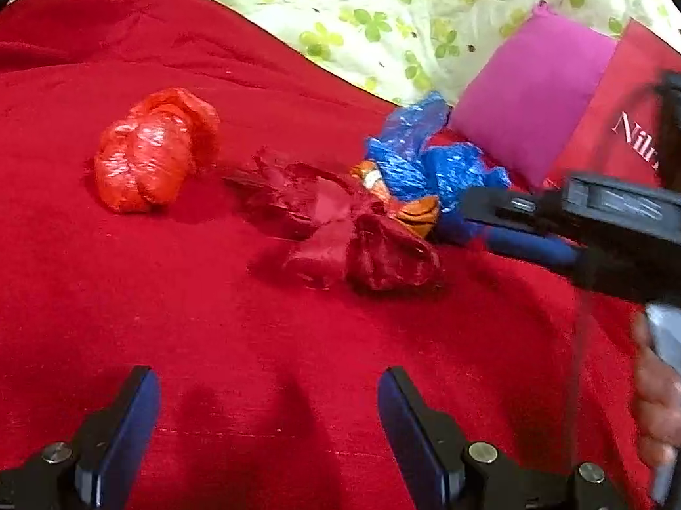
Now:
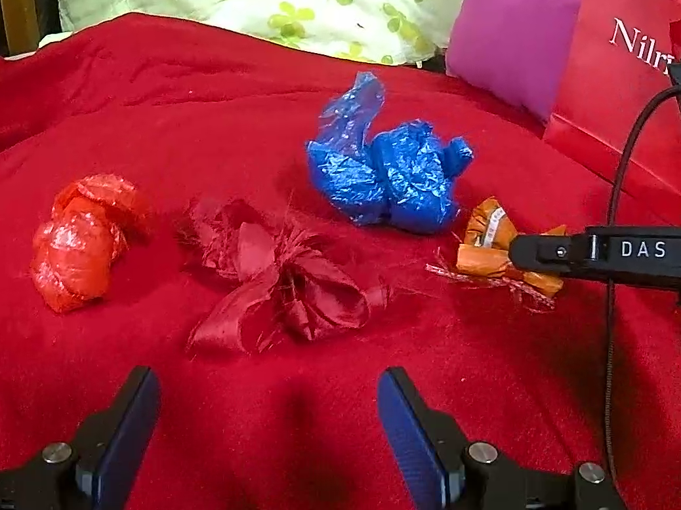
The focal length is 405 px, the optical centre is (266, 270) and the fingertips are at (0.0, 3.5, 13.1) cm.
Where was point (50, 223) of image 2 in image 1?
[133, 120]
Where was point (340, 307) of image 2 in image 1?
[402, 266]
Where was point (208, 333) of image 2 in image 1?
[309, 254]
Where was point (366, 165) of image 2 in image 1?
[420, 171]
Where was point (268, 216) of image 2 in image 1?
[342, 177]
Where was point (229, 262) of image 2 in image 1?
[302, 207]
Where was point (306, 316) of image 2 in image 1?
[372, 266]
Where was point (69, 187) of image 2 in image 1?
[166, 91]
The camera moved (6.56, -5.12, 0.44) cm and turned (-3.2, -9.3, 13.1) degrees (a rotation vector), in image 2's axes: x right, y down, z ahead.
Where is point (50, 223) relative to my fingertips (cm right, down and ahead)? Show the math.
Match in image 1: (133, 120)
Lens distortion: too large to triangulate
Depth ≈ 19.8 cm
Right of the camera ≈ -11.8 cm
Down from the camera ≈ -2.5 cm
From the fingertips = (right, down, depth) - fingertips = (-11.8, -2.5, 19.8) - (0.0, 3.5, 13.1) = (-11.8, -6.0, 6.7) cm
Between the fingers? no
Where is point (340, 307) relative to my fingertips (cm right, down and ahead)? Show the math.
Match in image 1: (402, 266)
Lens distortion: small
Corrected for the turn = (402, 266) rotated by (3.2, 9.3, -13.1) degrees = (473, 201)
Shift in x = 473 - 340 = 133 px
Pixels from centre = 473 - 266 = 207 px
Depth = (focal length * move right - pixels from centre * move ahead) / shift = (405 * 6.56 - 207 * 0.44) / 133 = (2656.8 - 91.08) / 133 = 2565.72 / 133 = 19.3 cm
Right of the camera = (x - centre x) * depth / focal length = (340 - 266) * 19.3 / 405 = 3.5 cm
Down from the camera = (y - centre y) * depth / focal length = (307 - 270) * 19.3 / 405 = 1.8 cm
From the fingertips = (right, down, depth) - fingertips = (3.5, 1.8, 19.3) - (0.0, 3.5, 13.1) = (3.5, -1.7, 6.2) cm
Between the fingers? no
